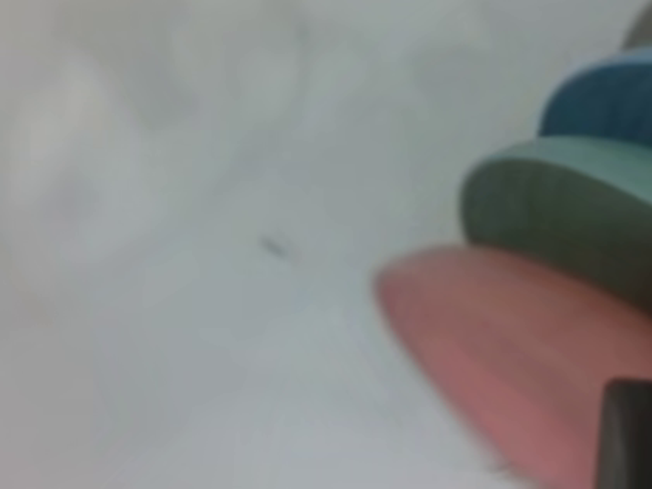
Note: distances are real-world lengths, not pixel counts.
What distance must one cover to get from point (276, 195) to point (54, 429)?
5.19 inches

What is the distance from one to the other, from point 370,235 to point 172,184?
0.091 m

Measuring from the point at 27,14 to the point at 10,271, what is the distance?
0.122 m

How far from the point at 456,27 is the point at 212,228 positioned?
0.465ft

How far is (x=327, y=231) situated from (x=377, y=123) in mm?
54

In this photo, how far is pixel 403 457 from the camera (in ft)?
1.230

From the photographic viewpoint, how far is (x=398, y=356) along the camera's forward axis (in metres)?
0.385

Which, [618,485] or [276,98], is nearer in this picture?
[618,485]

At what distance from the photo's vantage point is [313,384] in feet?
1.271

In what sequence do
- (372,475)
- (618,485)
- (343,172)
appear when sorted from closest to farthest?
(618,485)
(372,475)
(343,172)

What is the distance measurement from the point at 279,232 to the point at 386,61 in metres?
0.092

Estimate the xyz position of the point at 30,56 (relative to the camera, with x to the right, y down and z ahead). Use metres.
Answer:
(-0.135, -0.087, 0.441)

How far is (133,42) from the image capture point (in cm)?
43.6

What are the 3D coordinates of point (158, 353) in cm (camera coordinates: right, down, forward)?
(-6.9, 4.5, 40.0)

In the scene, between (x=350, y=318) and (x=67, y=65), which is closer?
(x=350, y=318)

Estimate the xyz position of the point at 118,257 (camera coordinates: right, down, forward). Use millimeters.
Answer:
(-89, 5, 412)

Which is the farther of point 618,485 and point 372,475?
point 372,475

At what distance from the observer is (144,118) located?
42.7 cm

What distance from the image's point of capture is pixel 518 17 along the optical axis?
419 mm

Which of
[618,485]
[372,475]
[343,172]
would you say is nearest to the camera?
[618,485]

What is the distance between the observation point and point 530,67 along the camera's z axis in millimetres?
412

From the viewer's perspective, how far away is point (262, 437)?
385 mm

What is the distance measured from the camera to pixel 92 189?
421 mm
